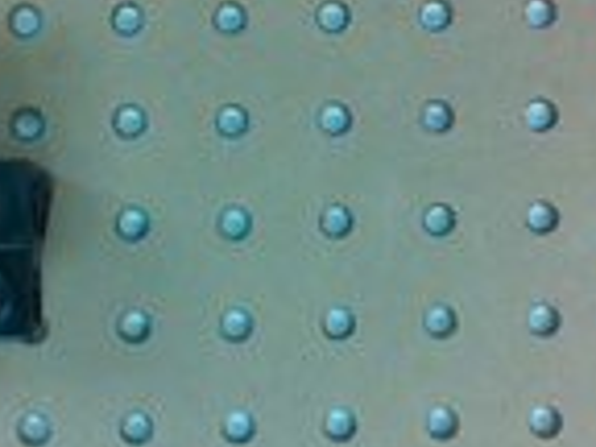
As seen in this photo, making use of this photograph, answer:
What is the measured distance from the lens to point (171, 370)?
31.4 cm

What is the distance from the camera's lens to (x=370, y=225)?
317 millimetres

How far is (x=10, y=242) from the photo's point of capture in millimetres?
272

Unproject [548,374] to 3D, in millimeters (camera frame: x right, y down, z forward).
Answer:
(62, 38, 322)

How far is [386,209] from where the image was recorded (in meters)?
0.318

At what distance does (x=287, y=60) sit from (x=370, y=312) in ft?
0.217

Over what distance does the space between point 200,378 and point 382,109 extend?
3.18 inches

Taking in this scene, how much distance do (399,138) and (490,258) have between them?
0.037 m

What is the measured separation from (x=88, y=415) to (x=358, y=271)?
7.6 centimetres

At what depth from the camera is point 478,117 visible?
12.56 inches

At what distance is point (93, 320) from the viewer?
12.30 inches

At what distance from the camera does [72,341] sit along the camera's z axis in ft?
1.024

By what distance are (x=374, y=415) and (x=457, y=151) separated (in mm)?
69

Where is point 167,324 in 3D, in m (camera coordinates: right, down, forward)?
(-0.032, 0.025, 0.314)

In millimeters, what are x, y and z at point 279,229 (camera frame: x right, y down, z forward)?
(-5, 2, 316)

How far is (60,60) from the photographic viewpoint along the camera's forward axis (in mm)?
311

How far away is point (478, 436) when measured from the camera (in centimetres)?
32.1
